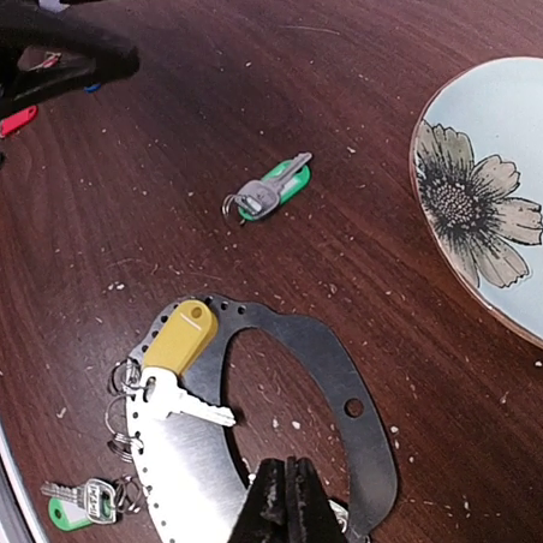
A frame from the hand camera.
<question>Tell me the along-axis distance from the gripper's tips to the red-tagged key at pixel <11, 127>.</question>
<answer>291 mm</answer>
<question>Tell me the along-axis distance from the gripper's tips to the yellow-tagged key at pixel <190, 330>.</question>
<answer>108 mm</answer>
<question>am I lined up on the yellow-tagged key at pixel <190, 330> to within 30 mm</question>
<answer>no</answer>
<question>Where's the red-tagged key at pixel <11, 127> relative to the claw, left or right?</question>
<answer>left</answer>
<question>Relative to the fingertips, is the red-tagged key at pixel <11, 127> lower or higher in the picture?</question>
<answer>higher</answer>
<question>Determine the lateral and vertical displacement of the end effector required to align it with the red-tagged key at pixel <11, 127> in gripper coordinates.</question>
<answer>266 mm left and 73 mm up</answer>
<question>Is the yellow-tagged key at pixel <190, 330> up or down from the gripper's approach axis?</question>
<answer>down</answer>
